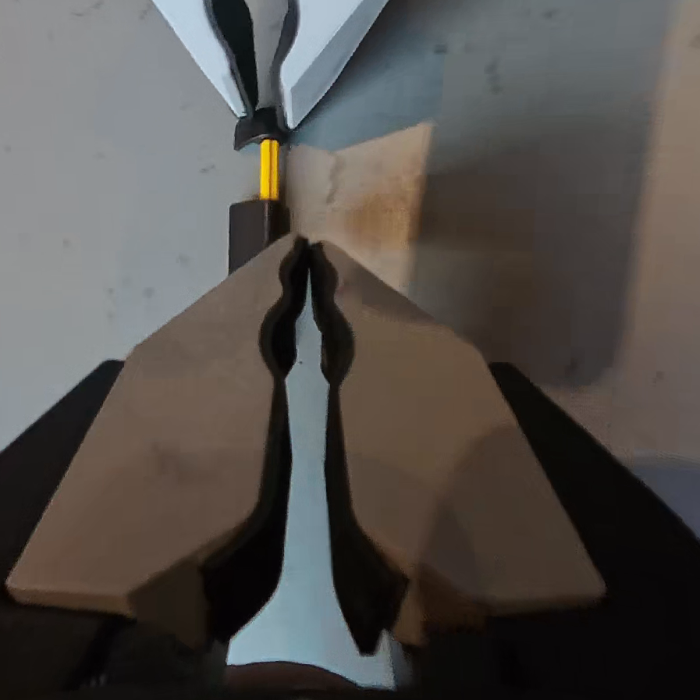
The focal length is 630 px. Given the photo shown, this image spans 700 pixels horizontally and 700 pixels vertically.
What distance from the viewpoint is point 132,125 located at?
17.2cm

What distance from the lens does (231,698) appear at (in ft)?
0.178

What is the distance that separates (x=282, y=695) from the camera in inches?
2.18

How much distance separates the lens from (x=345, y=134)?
156mm

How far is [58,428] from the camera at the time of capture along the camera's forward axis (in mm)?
82

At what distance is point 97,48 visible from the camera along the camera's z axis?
0.571 feet

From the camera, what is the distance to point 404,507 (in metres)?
0.076
